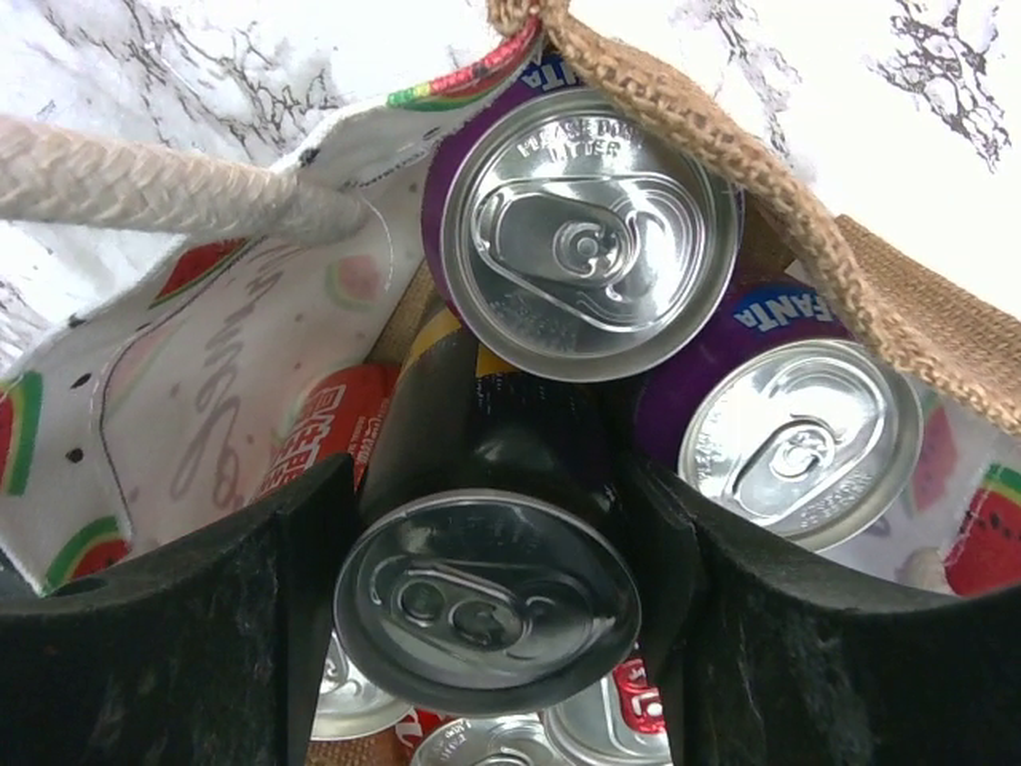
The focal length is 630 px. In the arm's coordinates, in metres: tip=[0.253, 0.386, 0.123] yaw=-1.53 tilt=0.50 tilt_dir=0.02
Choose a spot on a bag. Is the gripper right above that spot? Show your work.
Bag: pixel (147, 418)
Where the gripper would land: (484, 463)
Offset right in the image ≈ -0.079 m
Offset up in the image ≈ 0.011 m
Image right, in the arm's axes = (cos(yaw), sin(yaw)) = (cos(-1.53), sin(-1.53)) = (0.041, -0.999)
Image up, in the arm's axes = (-sin(yaw), cos(yaw)) = (0.999, 0.041)
Move = offset right · image right + offset up · image up = -0.079 · (0.041, -0.999) + 0.011 · (0.999, 0.041) = (0.008, 0.079) m
Target = tip + move = (0.253, 0.386) + (0.008, 0.079) = (0.261, 0.465) m
Distance to move = √(0.008² + 0.079²) = 0.079 m
Lined up (within 0.02 m)? 0.079 ≥ 0.02, so no
